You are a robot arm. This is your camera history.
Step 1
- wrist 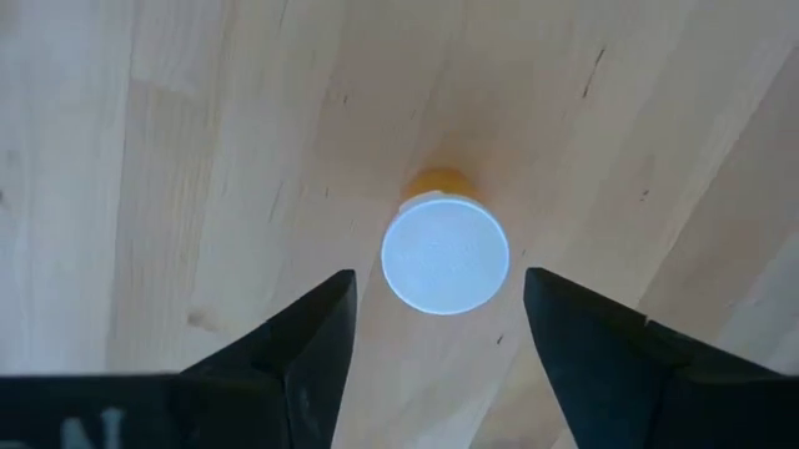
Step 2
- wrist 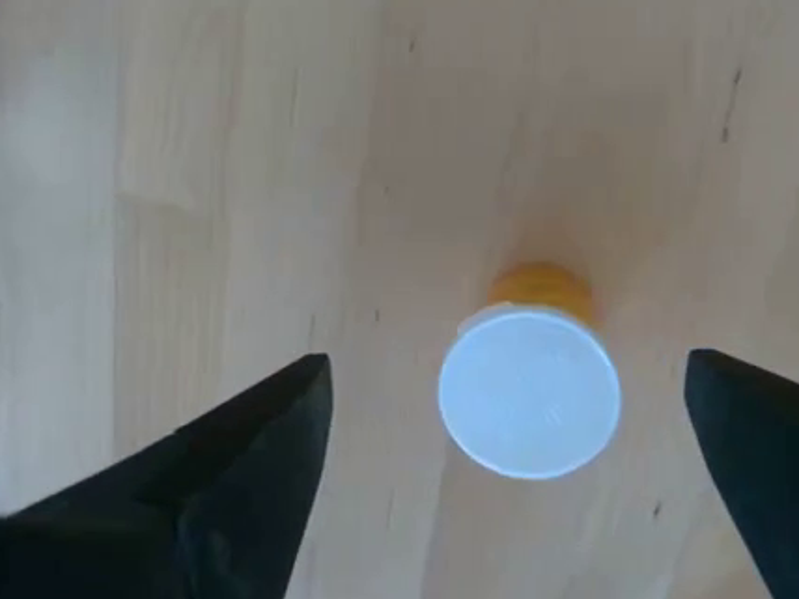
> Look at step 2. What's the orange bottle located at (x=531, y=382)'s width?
4.4 cm
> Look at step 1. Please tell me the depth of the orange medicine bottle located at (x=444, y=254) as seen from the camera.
14.2 cm
